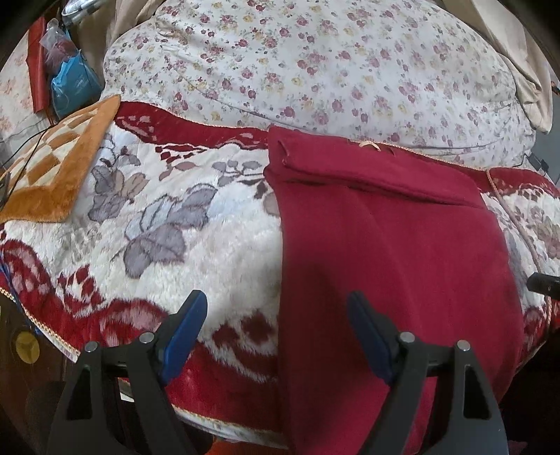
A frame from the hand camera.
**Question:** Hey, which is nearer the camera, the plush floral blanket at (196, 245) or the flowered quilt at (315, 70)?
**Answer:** The plush floral blanket

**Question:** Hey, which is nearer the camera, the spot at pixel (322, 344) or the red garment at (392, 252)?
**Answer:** The spot at pixel (322, 344)

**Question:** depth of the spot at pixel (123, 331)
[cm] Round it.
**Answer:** 15 cm

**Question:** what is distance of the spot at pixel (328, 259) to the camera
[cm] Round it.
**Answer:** 19 cm

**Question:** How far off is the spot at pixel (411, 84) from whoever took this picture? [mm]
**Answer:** 371 mm

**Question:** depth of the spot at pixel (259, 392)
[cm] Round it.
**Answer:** 13 cm

